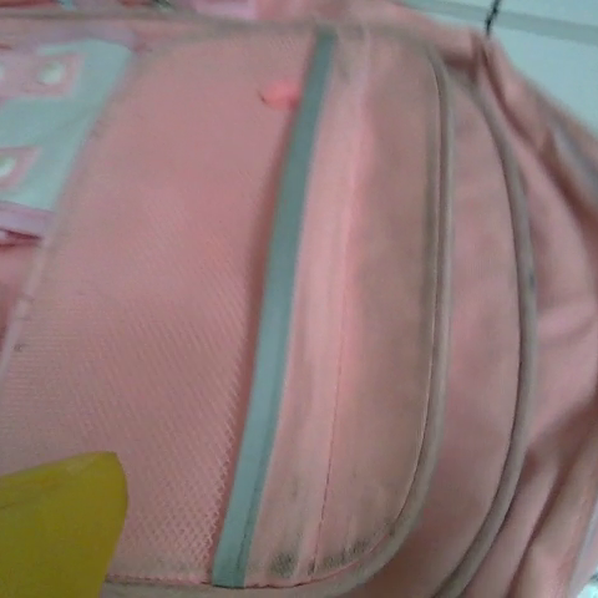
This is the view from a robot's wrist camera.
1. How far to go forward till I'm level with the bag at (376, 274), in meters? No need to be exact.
0.07
